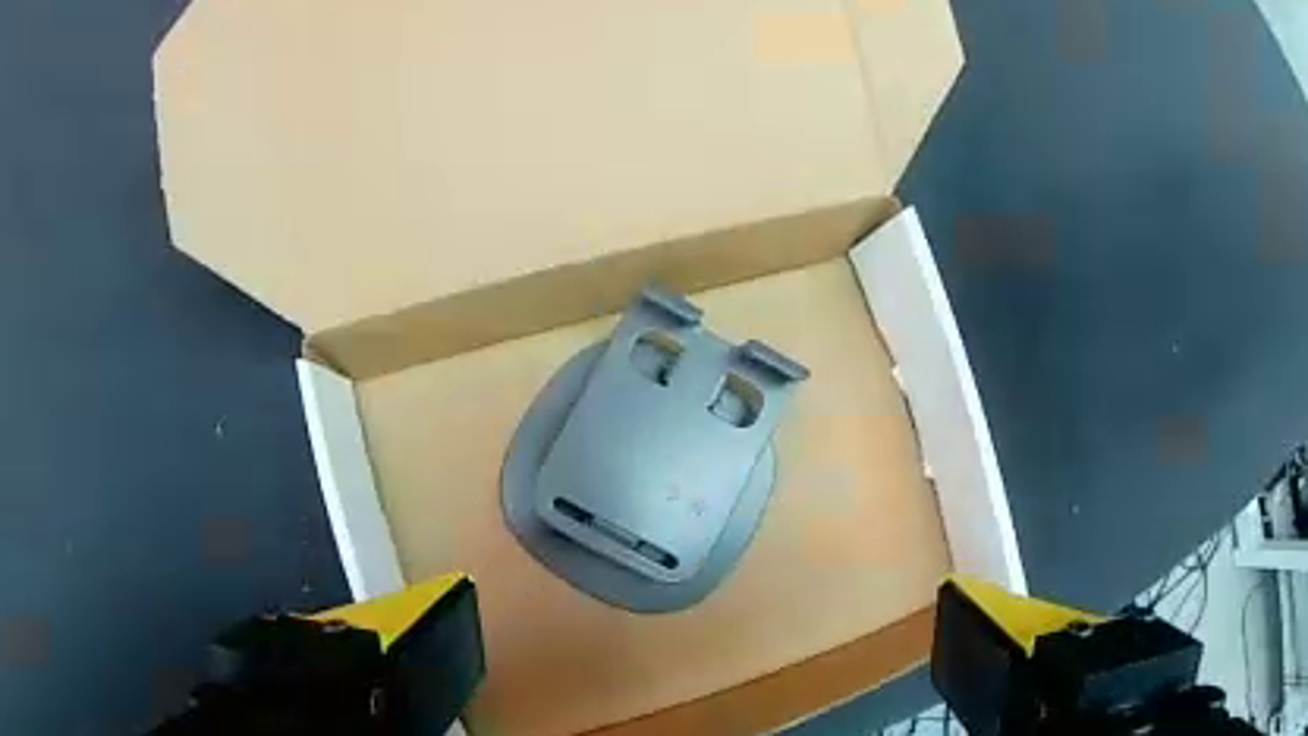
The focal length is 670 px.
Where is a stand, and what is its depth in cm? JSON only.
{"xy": [649, 476], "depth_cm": 19.5}
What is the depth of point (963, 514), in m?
0.210
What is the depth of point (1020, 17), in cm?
28.7
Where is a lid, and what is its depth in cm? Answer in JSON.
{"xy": [548, 17], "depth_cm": 17.2}
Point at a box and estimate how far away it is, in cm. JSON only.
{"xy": [938, 394], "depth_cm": 20.9}
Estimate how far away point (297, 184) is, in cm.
15.7
